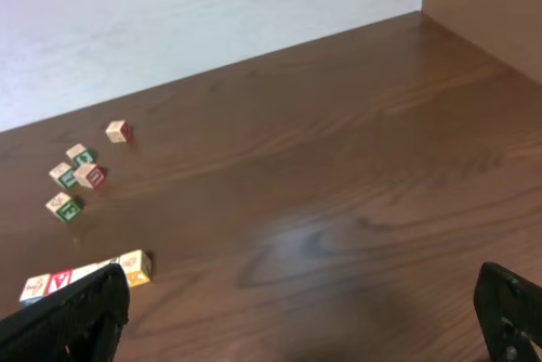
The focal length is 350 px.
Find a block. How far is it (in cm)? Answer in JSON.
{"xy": [62, 205], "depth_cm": 53.2}
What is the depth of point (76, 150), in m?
0.632
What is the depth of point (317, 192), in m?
0.510
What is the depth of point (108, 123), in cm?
73.2
